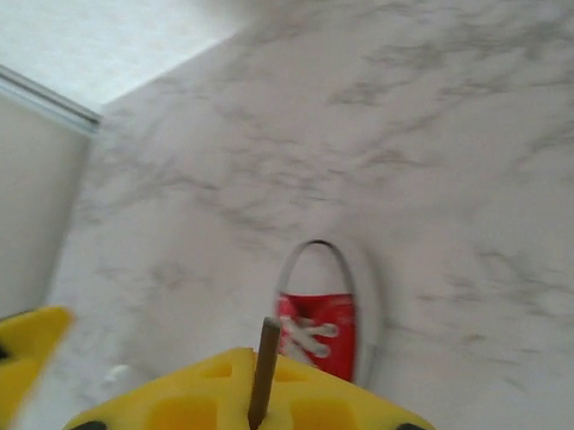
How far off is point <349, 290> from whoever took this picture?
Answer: 13.5 in
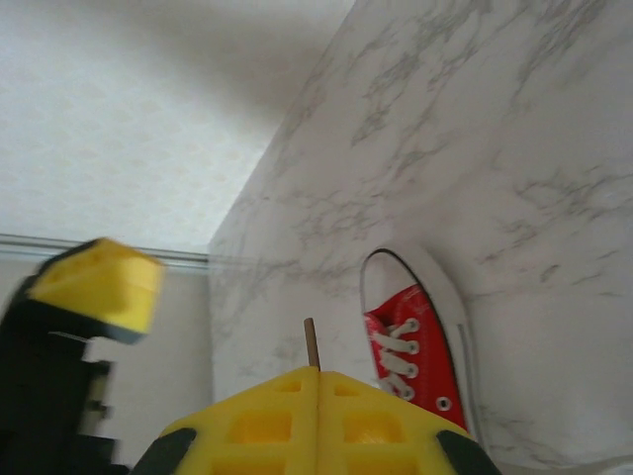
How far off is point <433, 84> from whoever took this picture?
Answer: 13.4 in
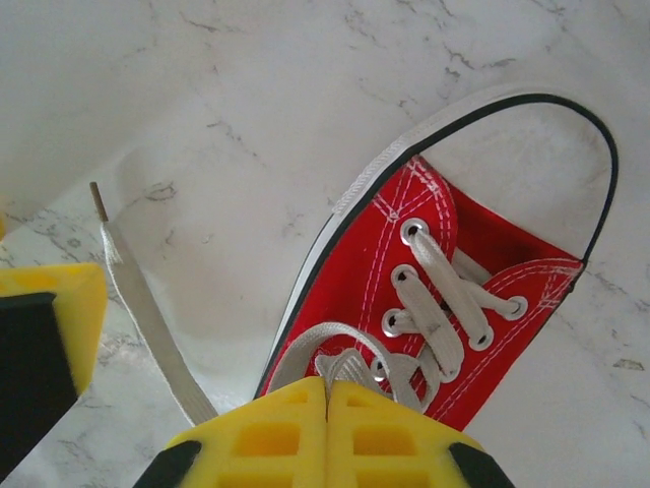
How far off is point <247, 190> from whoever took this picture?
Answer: 6.8 in
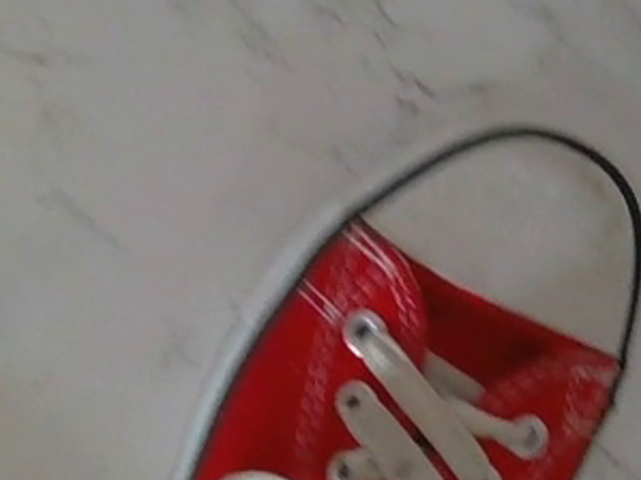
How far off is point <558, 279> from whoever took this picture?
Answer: 7.7 in
